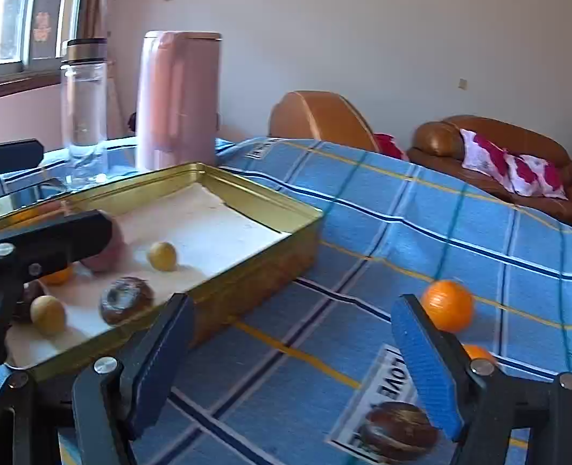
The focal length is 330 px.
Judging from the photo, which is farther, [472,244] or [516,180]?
[516,180]

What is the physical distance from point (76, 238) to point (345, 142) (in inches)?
49.86

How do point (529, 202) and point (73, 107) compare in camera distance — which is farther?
point (529, 202)

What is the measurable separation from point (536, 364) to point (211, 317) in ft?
0.87

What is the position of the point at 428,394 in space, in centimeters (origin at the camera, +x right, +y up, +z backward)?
(4.1, -4.8, -8.2)

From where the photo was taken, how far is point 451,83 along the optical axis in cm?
238.6

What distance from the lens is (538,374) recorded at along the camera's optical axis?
0.631 ft

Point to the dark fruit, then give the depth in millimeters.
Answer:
[399,430], 136 millimeters

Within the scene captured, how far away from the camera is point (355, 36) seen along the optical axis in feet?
7.16

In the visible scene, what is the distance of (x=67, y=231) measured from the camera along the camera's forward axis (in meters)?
0.10

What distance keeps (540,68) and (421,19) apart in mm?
1488

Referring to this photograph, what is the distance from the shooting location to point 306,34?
215.7cm

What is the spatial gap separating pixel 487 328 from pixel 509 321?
33 millimetres

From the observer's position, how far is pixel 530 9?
1992mm

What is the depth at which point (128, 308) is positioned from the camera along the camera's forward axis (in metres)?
0.20

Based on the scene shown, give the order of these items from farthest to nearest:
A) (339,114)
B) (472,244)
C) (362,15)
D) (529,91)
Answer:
(529,91) → (362,15) → (339,114) → (472,244)

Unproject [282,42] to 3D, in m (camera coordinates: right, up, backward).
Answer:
(-0.029, 1.411, -2.178)

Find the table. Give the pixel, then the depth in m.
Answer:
(557, 272), 0.289 m

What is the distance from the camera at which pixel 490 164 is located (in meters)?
2.02
